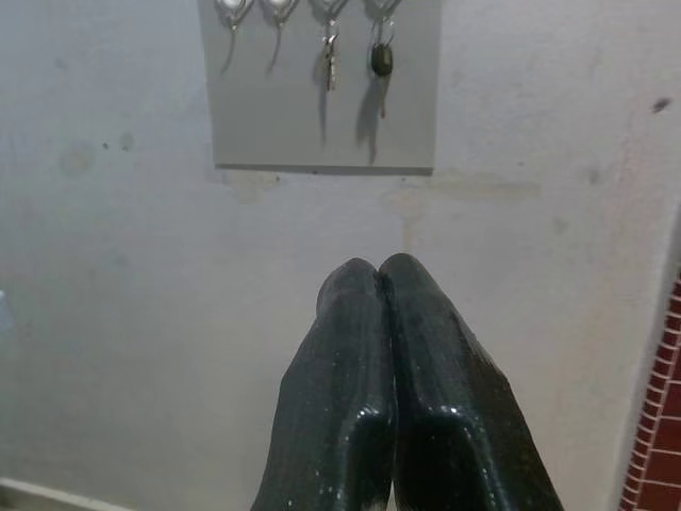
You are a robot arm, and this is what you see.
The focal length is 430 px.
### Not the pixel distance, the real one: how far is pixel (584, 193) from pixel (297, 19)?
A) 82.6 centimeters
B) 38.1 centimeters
B

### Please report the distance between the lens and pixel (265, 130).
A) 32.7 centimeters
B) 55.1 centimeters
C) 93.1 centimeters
B

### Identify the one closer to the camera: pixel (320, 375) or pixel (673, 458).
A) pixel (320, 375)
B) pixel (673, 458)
A

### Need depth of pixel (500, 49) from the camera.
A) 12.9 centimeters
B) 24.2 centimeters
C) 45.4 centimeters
C

